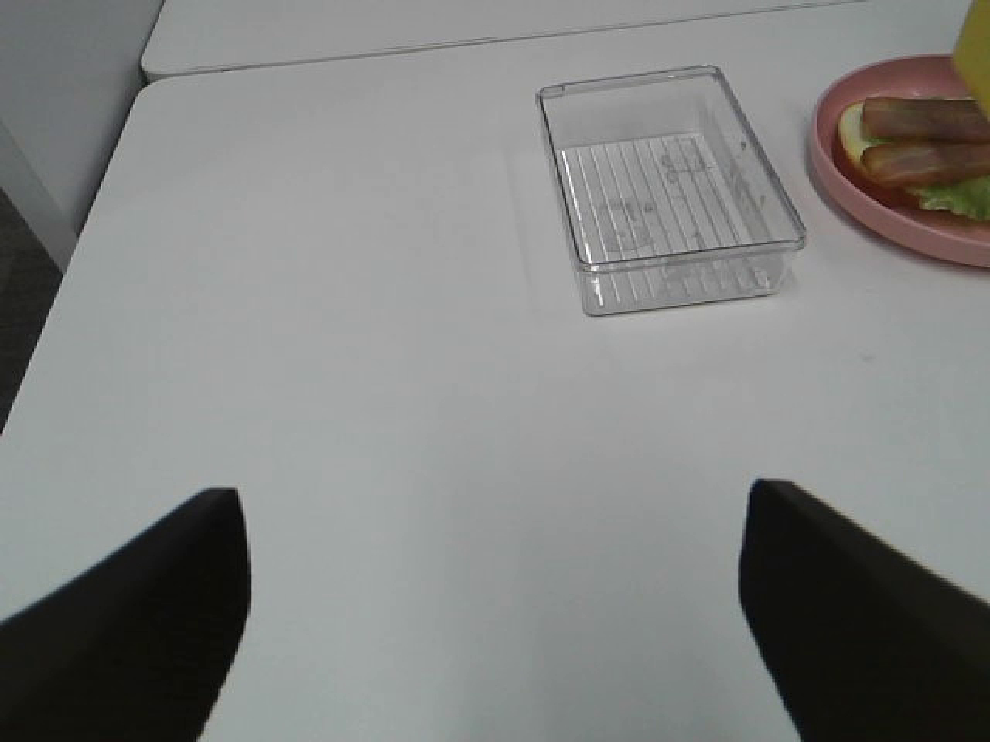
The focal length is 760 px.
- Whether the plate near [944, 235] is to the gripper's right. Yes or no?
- Yes
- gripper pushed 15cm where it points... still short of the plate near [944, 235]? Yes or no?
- Yes
